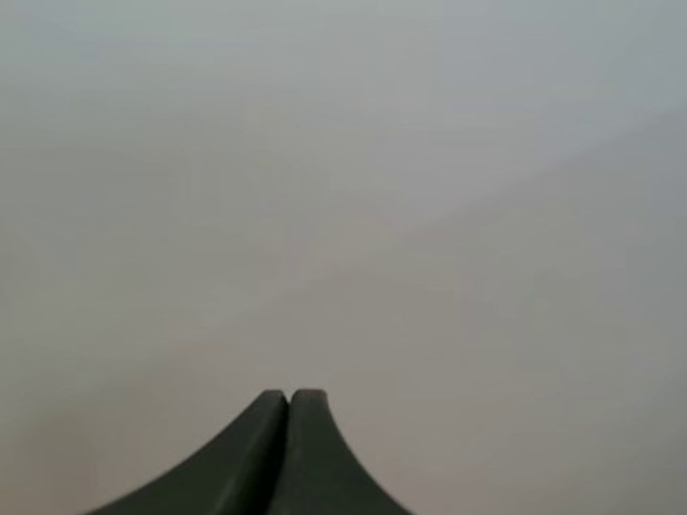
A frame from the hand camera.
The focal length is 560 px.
(1) Relative to the camera, is the spot at pixel column 293, row 217 nearer than the spot at pixel column 184, row 405? Write 1 for yes and 0 for no.
Solution: 1
(2) If I'm looking through this camera, how far away is the spot at pixel column 359, row 151? Answer in a sentence.
Solution: The depth of the spot at pixel column 359, row 151 is 33.7 cm.
(3) Calculate the distance from the spot at pixel column 293, row 217 to the spot at pixel column 443, row 445. Answer in a sentence.
Solution: The spot at pixel column 293, row 217 and the spot at pixel column 443, row 445 sit about 22.3 cm from each other.
